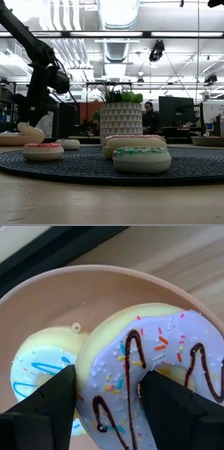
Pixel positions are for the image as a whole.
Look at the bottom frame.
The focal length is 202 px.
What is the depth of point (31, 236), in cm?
13.2
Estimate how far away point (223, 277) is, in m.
0.121
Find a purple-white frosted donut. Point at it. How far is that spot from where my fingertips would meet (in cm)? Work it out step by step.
Where the fingertips would meet: pixel (110, 375), depth: about 11.0 cm
Purple-white frosted donut: pixel (183, 350), depth: about 9.0 cm
Forward = object depth - fingertip depth = 9.0 - 11.0 = -2.0 cm
Right of the fingertips: about 3.1 cm
Down from the fingertips: about -1.4 cm
Distance = sqrt(forward^2 + right^2 + down^2) = sqrt((-2.0)^2 + 3.1^2 + (-1.4)^2) = 3.9 cm
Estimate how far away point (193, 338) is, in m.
0.090
